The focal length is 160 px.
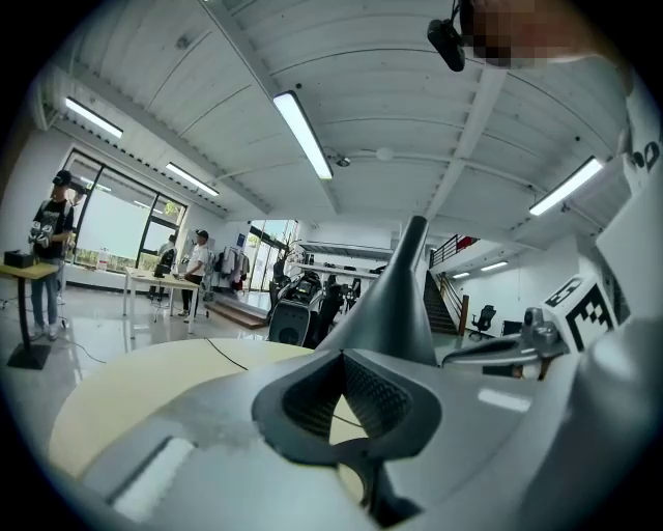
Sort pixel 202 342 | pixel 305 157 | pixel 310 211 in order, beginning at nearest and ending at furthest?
1. pixel 202 342
2. pixel 305 157
3. pixel 310 211

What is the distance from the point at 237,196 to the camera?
107.89 inches

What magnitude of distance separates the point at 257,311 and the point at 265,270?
5.910 feet

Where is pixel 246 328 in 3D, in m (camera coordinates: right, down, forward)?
(-1.559, 1.079, 2.436)

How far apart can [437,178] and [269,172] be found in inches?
93.15

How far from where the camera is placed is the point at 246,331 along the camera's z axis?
233.0 centimetres

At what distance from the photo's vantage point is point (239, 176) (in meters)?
2.187

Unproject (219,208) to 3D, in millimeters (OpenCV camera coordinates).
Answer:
(-2842, -1430, 3208)

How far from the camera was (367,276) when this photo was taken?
234.2cm

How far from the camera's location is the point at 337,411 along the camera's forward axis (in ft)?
1.122

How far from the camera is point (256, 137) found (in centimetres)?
142.7

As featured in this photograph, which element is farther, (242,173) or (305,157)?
(242,173)

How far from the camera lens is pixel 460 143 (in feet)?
3.285

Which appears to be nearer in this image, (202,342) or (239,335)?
(202,342)

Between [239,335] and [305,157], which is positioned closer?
[305,157]

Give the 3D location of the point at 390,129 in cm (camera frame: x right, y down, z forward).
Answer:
(53.2, -132.8, 116.9)

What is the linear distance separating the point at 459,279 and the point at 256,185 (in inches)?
250.88

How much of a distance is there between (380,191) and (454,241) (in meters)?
3.853

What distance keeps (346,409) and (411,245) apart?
47.3 centimetres

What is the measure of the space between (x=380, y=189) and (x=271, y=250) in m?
3.721

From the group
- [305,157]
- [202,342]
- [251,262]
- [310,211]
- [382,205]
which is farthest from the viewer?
[251,262]

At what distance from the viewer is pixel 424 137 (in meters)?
1.148

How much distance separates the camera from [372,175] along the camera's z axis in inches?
74.60
